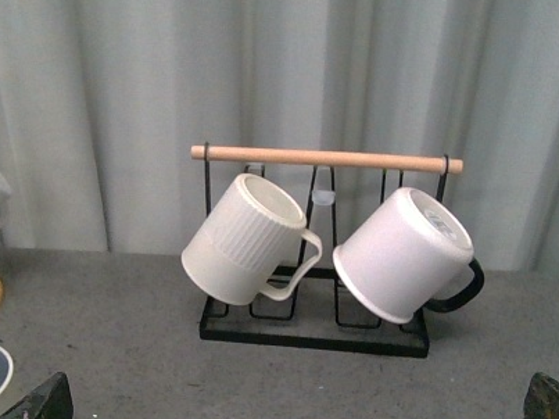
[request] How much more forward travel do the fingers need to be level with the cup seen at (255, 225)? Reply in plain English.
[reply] The approach depth from the fingertips to the cup seen at (255, 225) is about 345 millimetres.
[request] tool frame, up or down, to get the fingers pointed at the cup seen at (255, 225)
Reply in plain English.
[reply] For pointing at the cup seen at (255, 225), the required vertical shift in the gripper's frame is down.
